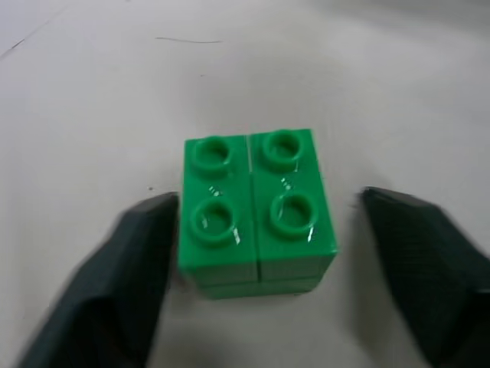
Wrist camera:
Q: Give your best guess for how wide the green cube at x=217, y=239 is. (Unit: millimeters)
A: 17 millimeters
